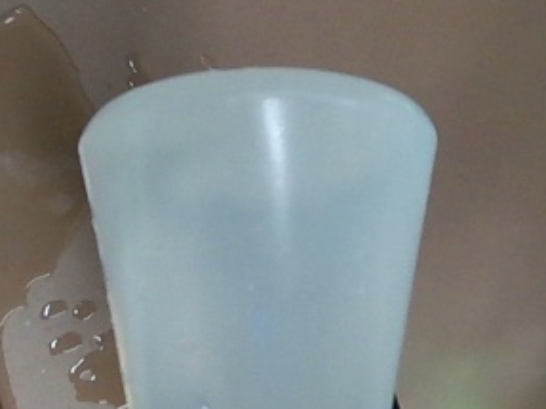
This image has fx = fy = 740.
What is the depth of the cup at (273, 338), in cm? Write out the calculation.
True span ~ 5.0 cm
Endpoints: (118, 338), (400, 338)
Span in the image = 400 - 118 = 282 px
Distance = focal length * true span / span in the image = 740 * 5.0 / 282 = 13.1 cm
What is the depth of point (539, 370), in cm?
90.7
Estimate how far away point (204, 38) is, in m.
0.442
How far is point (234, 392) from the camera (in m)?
0.121
